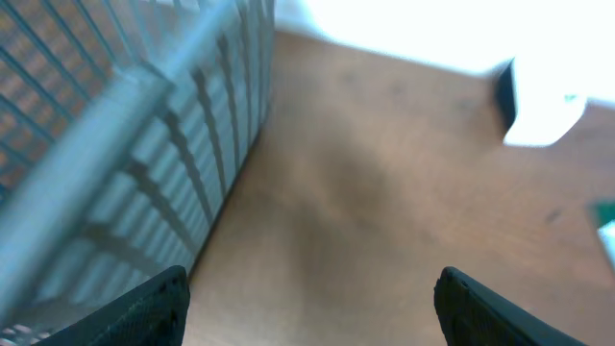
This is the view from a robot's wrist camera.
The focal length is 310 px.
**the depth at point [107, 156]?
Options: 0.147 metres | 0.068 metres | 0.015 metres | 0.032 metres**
0.147 metres

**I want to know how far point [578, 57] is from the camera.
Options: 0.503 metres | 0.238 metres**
0.503 metres

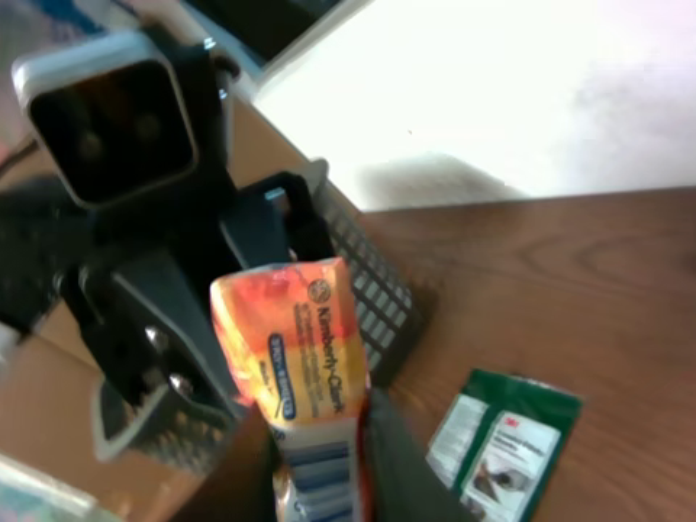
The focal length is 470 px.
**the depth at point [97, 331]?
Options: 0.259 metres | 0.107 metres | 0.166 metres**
0.166 metres

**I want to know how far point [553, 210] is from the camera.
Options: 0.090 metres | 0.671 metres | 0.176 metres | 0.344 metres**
0.671 metres

